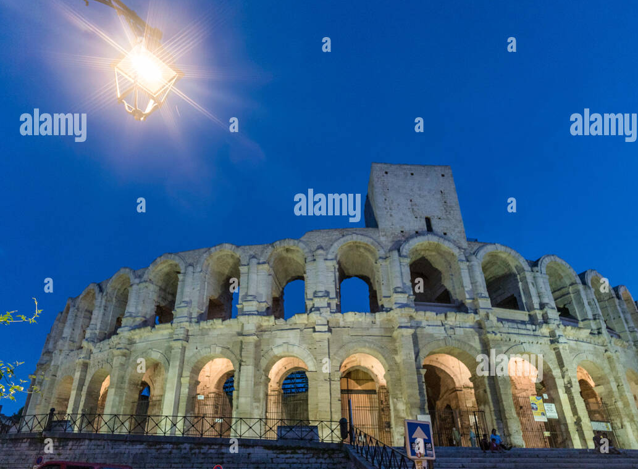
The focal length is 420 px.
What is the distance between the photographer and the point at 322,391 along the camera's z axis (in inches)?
750

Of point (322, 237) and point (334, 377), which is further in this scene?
point (322, 237)

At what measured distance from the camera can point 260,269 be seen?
22.8 meters

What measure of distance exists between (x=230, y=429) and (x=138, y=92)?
59.4 feet

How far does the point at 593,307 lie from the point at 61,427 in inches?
1153

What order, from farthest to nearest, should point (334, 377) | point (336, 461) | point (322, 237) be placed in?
point (322, 237)
point (334, 377)
point (336, 461)

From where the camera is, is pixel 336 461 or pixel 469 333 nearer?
pixel 336 461

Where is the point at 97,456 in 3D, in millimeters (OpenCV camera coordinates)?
(-7977, 8012, 15434)

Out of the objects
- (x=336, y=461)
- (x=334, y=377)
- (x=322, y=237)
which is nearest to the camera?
(x=336, y=461)

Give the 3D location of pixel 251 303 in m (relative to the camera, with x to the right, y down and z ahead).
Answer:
(-3.44, 3.52, 21.63)

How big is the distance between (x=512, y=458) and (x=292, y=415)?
14056 millimetres

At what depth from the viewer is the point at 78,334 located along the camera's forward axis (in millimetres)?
27247

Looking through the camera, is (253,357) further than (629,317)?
No

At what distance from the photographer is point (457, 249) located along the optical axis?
920 inches

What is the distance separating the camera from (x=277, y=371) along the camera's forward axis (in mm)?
23047

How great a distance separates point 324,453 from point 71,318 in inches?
824

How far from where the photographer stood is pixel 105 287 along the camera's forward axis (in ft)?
86.2

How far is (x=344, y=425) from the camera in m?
15.3

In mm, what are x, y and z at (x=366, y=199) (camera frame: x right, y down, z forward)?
(3415, -2554, 30282)

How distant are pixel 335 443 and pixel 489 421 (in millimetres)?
9034

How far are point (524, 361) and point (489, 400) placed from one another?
12.0ft

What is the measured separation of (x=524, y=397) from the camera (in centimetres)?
2166

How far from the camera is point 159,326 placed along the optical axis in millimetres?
22295
